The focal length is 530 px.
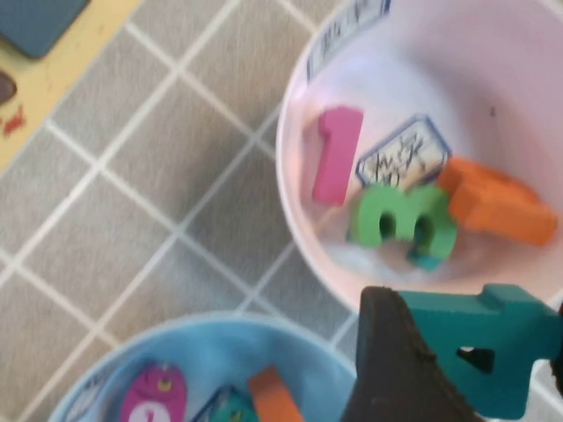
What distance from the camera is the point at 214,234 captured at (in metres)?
0.21

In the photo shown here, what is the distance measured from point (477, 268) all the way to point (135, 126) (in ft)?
0.47

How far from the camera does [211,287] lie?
209mm

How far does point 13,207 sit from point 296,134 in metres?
0.11

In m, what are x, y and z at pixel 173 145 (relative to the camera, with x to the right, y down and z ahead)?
(-0.042, -0.027, 0.206)

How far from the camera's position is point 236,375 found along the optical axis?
0.686 feet

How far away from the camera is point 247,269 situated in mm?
210

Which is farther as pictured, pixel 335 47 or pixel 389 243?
pixel 389 243

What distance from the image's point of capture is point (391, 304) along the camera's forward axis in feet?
0.34

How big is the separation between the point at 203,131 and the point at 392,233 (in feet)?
0.27

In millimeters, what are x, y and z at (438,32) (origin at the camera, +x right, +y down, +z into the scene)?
(58, -69, 202)

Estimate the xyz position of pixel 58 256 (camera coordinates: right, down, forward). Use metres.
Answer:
(-0.084, 0.015, 0.202)

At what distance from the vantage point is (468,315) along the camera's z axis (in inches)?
4.36

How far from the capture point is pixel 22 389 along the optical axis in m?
0.20

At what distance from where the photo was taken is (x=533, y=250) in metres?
0.20

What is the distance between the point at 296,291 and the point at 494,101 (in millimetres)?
108

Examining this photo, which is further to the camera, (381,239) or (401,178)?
(401,178)

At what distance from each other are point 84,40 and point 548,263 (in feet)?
0.61

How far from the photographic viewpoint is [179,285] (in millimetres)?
208

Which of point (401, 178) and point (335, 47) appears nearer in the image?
point (335, 47)

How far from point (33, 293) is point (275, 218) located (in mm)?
95
